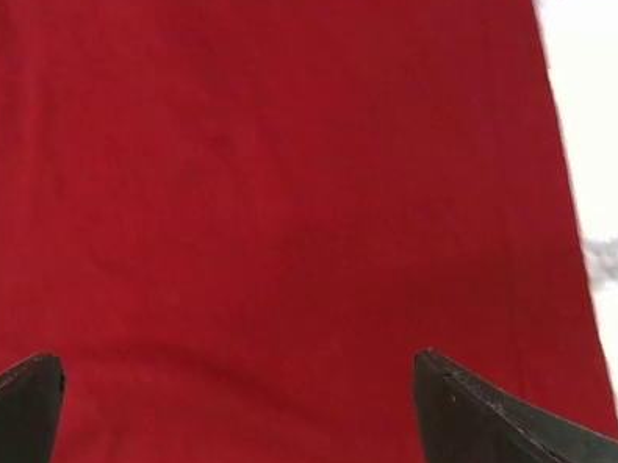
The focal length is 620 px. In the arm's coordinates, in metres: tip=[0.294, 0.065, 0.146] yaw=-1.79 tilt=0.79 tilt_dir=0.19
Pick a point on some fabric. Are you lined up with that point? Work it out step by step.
Fabric: pixel (226, 157)
Going straight down, the gripper lands at: (354, 285)
Gap right in the image ≈ -0.060 m
Gap up in the image ≈ 0.056 m
Image right, in the arm's axes = (cos(yaw), sin(yaw)) = (cos(-1.79), sin(-1.79)) = (-0.217, -0.976)
Image up, in the arm's axes = (-sin(yaw), cos(yaw)) = (0.976, -0.217)
Move = gap right × image right + gap up × image up = -0.060 × (-0.217, -0.976) + 0.056 × (0.976, -0.217) = (0.068, 0.046) m
Goal = tip + move = (0.294, 0.065) + (0.068, 0.046) = (0.362, 0.111) m
Length of the move = √(0.068² + 0.046²) = 0.082 m
Lined up (within 0.02 m)? 0.082 ≥ 0.02, so no
